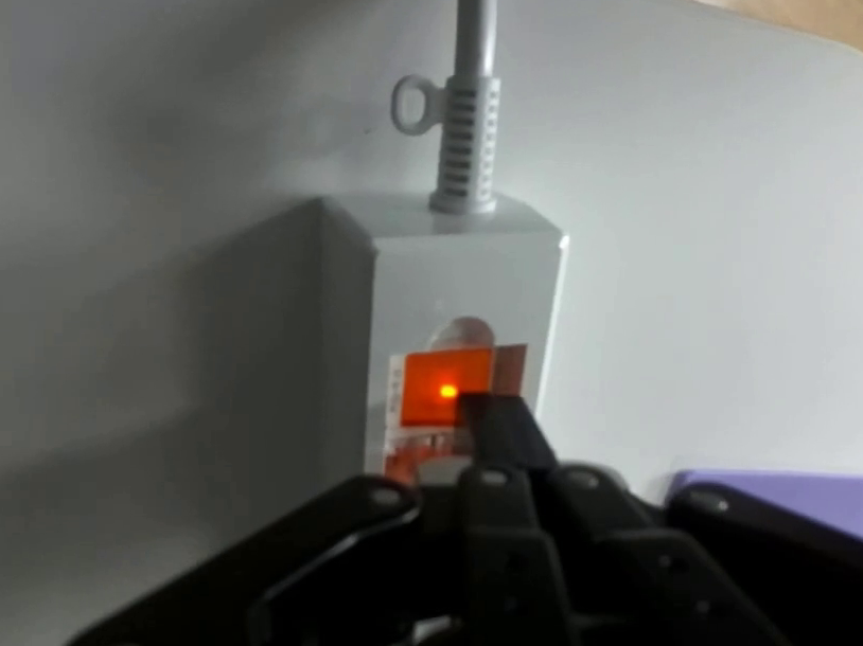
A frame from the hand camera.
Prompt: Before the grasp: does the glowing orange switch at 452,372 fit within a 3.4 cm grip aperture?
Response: yes

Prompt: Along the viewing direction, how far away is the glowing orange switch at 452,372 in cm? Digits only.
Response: 18.3

